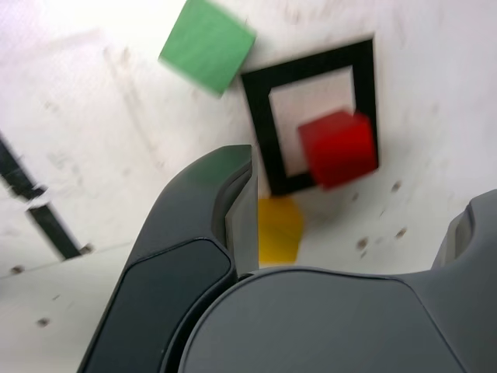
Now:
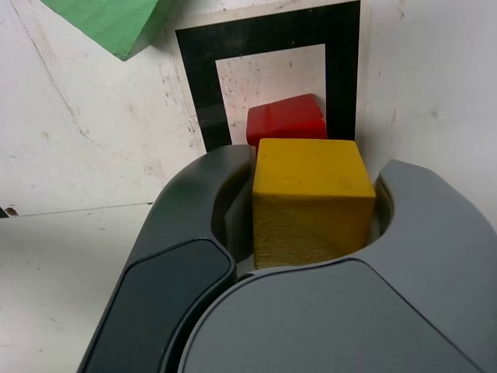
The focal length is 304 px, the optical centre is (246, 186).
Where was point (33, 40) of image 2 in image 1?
[122, 99]
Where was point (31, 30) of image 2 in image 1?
[122, 92]
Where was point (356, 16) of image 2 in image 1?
[368, 58]
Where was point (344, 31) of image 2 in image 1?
[360, 69]
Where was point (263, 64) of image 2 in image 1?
[302, 98]
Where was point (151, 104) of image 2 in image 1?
[214, 139]
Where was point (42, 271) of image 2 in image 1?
hidden
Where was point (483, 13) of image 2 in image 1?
[452, 49]
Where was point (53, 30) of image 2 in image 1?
[140, 90]
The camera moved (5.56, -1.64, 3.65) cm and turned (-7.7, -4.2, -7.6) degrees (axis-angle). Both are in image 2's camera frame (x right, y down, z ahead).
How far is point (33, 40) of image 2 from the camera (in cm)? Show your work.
Same point in image 1: (122, 99)
Lens distortion: small
Corrected for the turn = (122, 99) rotated by (7.7, 4.2, 7.6) degrees = (157, 41)
Shift in x = 157 − 33 = 124 px
Pixels from centre = 157 − 246 = -89 px
Depth = (focal length × move right − pixels from centre × move ahead) / shift = (304 × 5.56 − (-89) × 3.65) / 124 = (1690.24 − (-324.85)) / 124 = 2015.09 / 124 = 16.3 cm
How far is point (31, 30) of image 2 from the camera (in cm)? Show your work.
Same point in image 1: (122, 92)
Lens distortion: small
Corrected for the turn = (122, 92) rotated by (7.7, 4.2, 7.6) degrees = (158, 33)
Shift in x = 158 − 31 = 127 px
Pixels from centre = 158 − 246 = -88 px
Depth = (focal length × move right − pixels from centre × move ahead) / shift = (304 × 5.56 − (-88) × 3.65) / 127 = (1690.24 − (-321.2)) / 127 = 2011.44 / 127 = 15.8 cm
